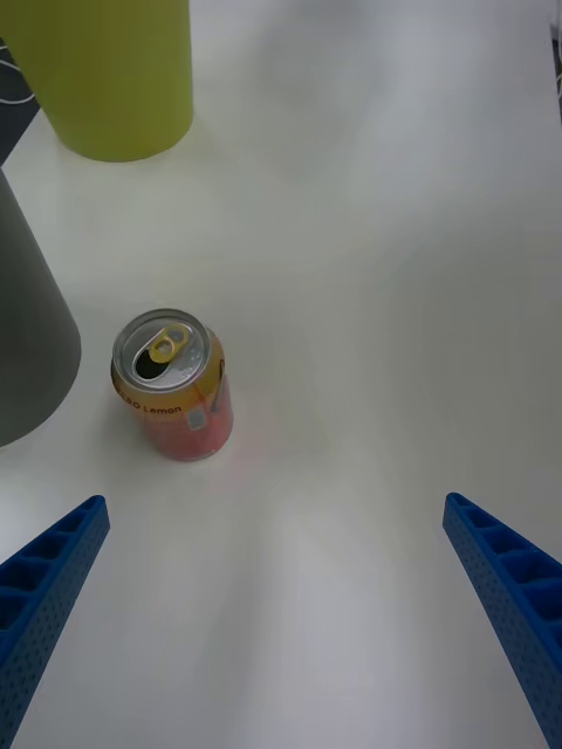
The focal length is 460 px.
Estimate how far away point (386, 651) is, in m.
0.300
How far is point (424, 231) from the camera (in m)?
0.462
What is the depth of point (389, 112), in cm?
54.3
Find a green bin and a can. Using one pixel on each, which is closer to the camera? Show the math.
Green bin: at (111, 70), depth ≈ 40.3 cm
Can: at (176, 392), depth ≈ 24.7 cm
Compare the depths: 24.7 < 40.3
Closer: can
